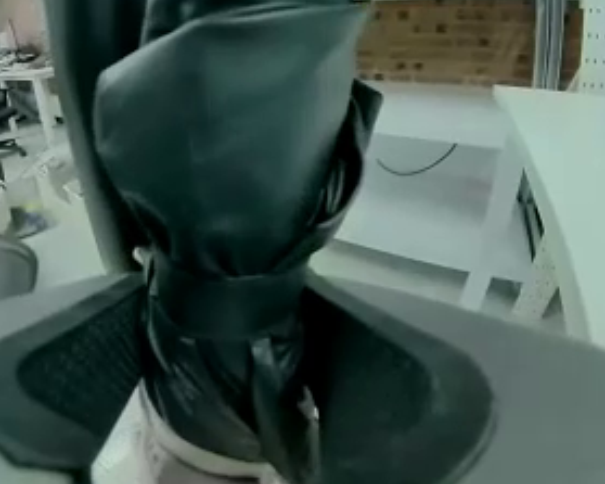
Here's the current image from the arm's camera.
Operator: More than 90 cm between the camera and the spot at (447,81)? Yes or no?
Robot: Yes
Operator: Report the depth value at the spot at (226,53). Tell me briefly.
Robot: I'd say 5 cm.
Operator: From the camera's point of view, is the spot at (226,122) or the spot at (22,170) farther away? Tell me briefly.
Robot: The spot at (22,170) is the more distant one.
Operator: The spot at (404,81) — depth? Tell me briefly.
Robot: About 140 cm from the camera.
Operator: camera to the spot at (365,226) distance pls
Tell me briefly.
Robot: 128 cm or so.
